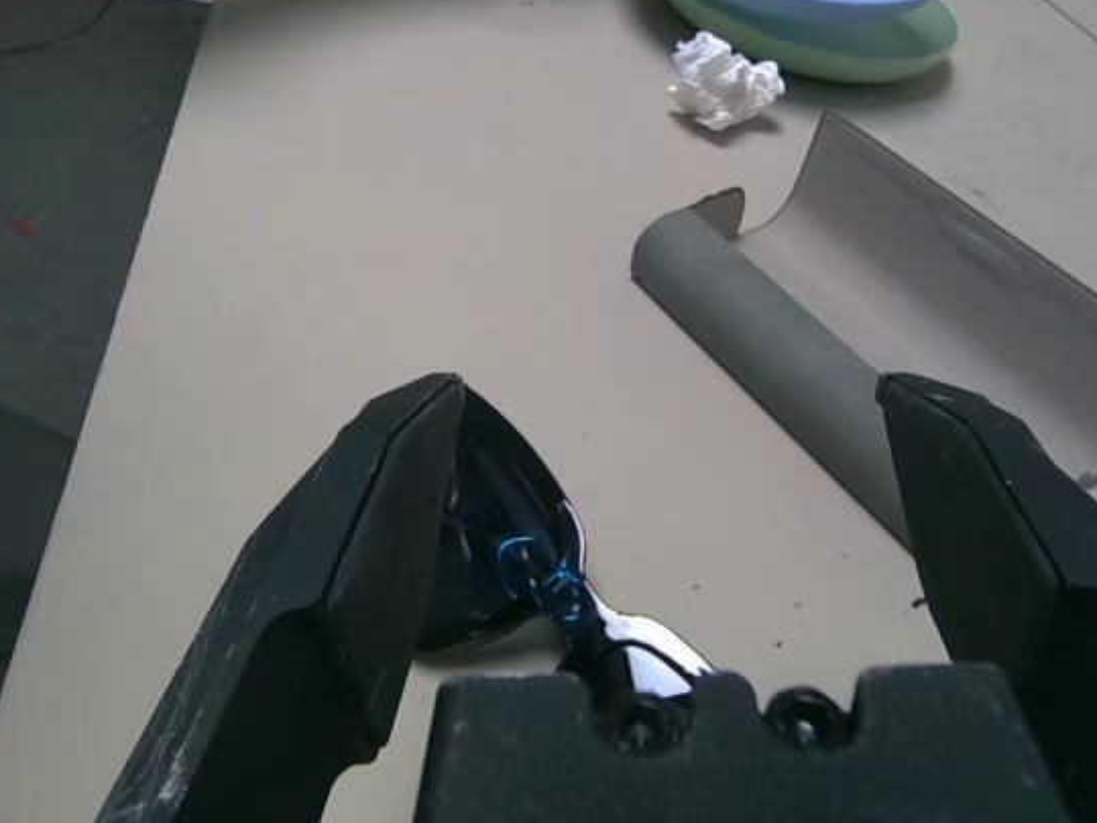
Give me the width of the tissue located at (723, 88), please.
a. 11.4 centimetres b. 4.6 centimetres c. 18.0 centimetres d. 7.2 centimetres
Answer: b. 4.6 centimetres
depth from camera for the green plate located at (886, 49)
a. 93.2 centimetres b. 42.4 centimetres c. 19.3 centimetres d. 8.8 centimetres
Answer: b. 42.4 centimetres
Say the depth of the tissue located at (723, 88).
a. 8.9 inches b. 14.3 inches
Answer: b. 14.3 inches
